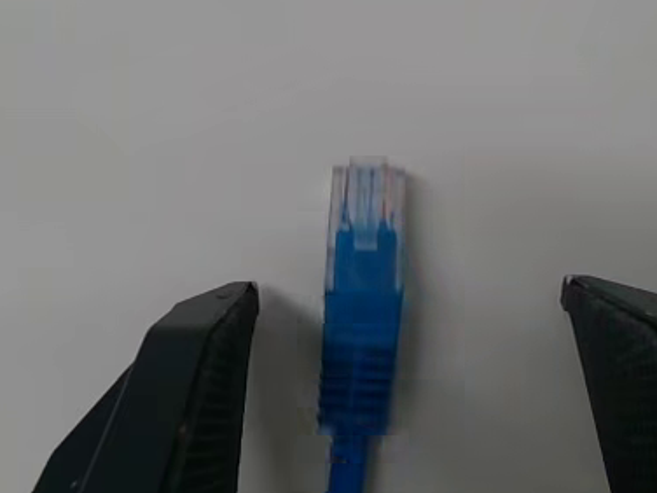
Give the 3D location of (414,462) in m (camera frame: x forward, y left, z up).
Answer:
(0.102, -0.013, -0.032)

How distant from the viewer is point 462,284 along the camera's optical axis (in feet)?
0.36

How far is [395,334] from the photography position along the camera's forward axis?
10.1 cm

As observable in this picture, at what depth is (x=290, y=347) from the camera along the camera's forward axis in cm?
10.9

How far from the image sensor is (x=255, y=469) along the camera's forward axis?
0.341 ft

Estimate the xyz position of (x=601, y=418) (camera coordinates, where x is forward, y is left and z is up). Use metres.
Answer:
(0.087, -0.035, -0.022)

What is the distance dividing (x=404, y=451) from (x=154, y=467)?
0.162ft

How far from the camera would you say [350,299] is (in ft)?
0.33

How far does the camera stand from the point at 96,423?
2.65 inches

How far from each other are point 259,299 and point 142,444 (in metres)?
0.04

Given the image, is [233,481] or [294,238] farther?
[294,238]

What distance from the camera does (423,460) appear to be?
10.2cm

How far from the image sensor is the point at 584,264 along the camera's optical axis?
0.356ft

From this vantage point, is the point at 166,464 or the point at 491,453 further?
the point at 491,453

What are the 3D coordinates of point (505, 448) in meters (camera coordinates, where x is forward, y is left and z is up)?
(0.101, -0.026, -0.030)

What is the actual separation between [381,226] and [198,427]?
0.05 m

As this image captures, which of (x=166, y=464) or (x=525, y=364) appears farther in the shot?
(x=525, y=364)

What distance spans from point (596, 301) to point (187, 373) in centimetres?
5.3

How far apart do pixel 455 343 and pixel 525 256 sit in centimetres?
1.8

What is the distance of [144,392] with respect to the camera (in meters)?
0.07
